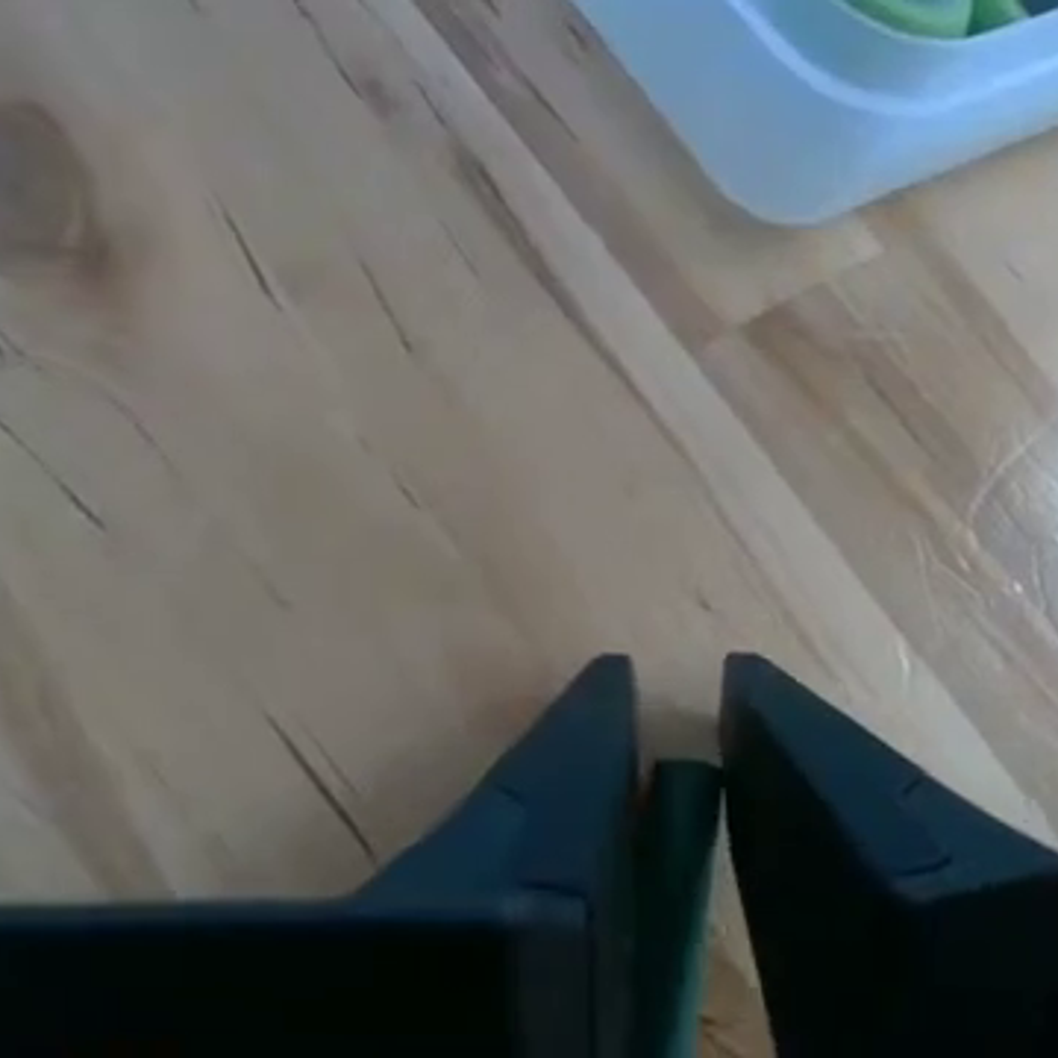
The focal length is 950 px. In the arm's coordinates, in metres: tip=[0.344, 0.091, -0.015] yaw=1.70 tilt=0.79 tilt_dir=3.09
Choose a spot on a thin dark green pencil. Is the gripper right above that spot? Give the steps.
Thin dark green pencil: pixel (677, 839)
Where the gripper would land: (661, 703)
Offset right in the image ≈ -0.001 m
Offset up in the image ≈ -0.017 m
Image right, in the arm's axes = (cos(yaw), sin(yaw)) = (cos(1.70), sin(1.70)) = (-0.129, 0.992)
Image up, in the arm's axes = (-sin(yaw), cos(yaw)) = (-0.992, -0.129)
Move = offset right * image right + offset up * image up = -0.001 * (-0.129, 0.992) + (-0.017) * (-0.992, -0.129) = (0.017, 0.001) m
New position = tip + move = (0.344, 0.091) + (0.017, 0.001) = (0.361, 0.092) m
Length of the move = sqrt(0.017^2 + 0.001^2) = 0.017 m
Lined up (within 0.02 m)? 0.017 < 0.02, so yes
